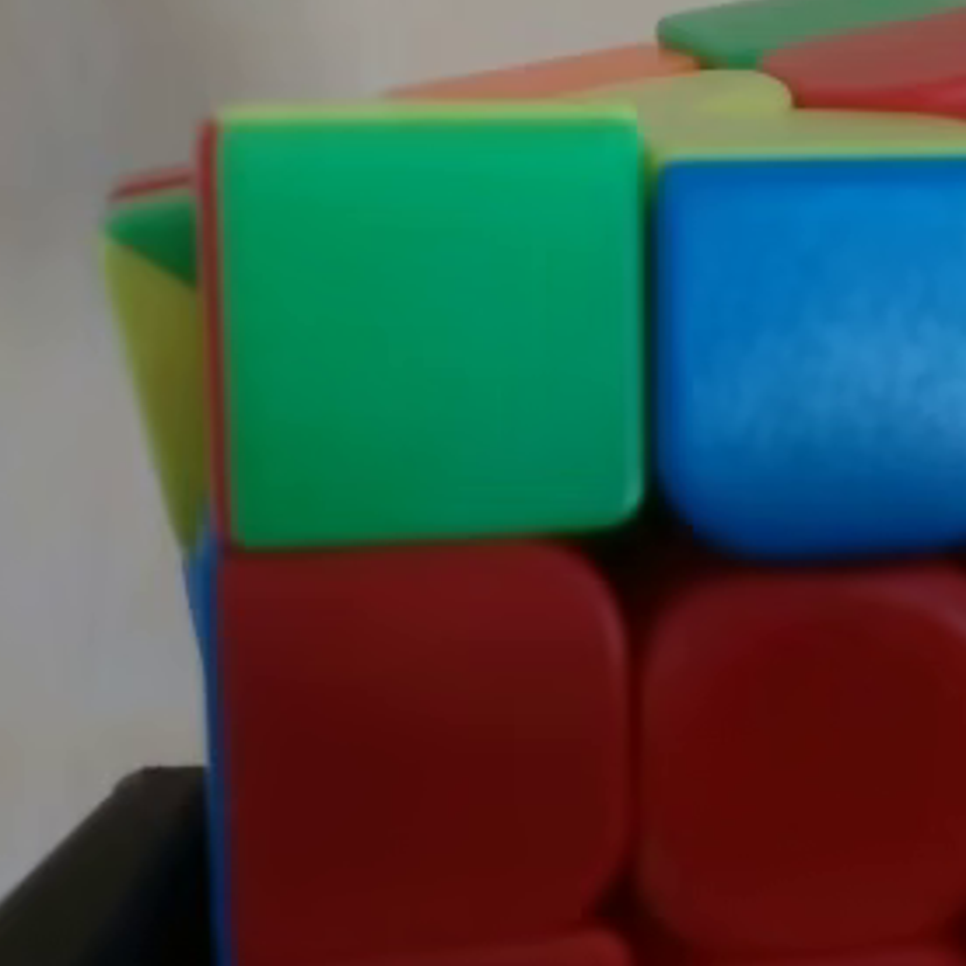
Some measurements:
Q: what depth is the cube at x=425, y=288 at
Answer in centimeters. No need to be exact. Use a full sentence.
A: Relative to the camera, the cube at x=425, y=288 sits at a depth of 8cm.
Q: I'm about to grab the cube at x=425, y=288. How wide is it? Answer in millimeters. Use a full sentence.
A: Measured across, the cube at x=425, y=288 comes to 16mm.
